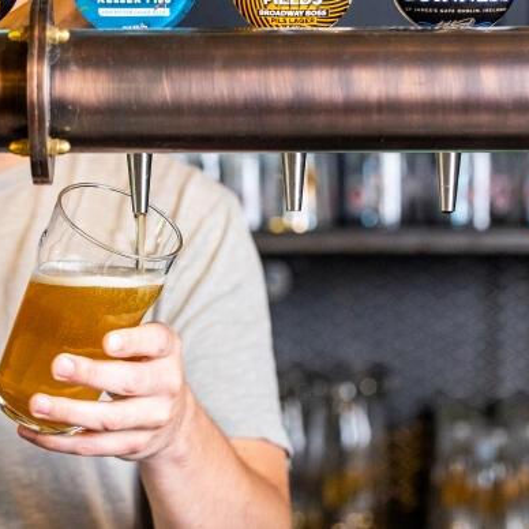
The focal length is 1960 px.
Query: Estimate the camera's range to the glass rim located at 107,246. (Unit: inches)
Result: 50.4in.
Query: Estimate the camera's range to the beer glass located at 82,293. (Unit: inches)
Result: 50.0in.
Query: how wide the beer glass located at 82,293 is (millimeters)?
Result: 75mm.
